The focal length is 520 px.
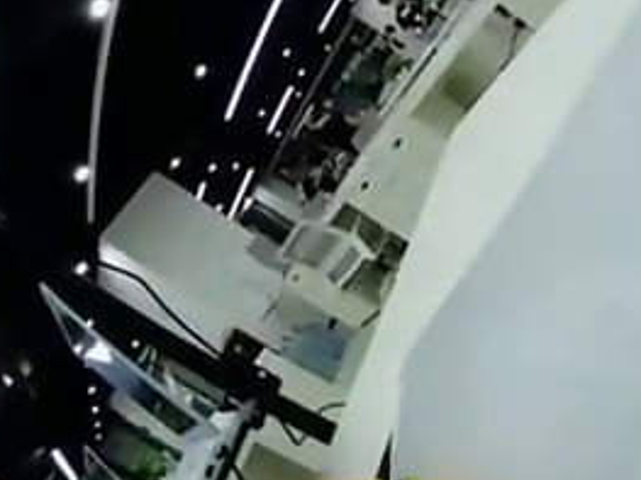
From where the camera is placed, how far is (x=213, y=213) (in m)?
4.968

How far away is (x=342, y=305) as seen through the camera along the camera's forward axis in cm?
369.9

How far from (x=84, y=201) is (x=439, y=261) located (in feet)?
14.100

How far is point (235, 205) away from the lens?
5.690 metres

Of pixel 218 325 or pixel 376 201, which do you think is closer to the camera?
pixel 376 201

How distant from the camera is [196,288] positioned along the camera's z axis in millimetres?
4424

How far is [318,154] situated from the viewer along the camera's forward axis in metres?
5.307

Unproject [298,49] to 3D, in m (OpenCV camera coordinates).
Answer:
(-0.285, -2.171, 5.625)

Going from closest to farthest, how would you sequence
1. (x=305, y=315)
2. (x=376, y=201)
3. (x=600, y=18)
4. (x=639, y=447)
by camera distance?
1. (x=639, y=447)
2. (x=600, y=18)
3. (x=376, y=201)
4. (x=305, y=315)

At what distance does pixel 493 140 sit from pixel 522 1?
1.657 m

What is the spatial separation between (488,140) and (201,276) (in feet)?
13.103

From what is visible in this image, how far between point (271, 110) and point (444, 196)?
200.85 inches

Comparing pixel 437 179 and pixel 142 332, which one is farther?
pixel 437 179

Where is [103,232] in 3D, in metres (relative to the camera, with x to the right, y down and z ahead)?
(-2.109, -0.086, 4.695)

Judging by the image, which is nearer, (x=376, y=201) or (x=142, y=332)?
(x=142, y=332)

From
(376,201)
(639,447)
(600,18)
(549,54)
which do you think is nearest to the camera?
(639,447)

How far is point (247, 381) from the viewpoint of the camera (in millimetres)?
673

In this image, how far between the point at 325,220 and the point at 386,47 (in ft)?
9.378

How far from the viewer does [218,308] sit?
14.282ft

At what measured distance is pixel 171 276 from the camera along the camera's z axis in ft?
14.655

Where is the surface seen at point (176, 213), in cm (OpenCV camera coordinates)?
(-140.6, -26.7, 489.9)

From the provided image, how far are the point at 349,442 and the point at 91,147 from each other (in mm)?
3849

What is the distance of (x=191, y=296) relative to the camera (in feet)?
14.367
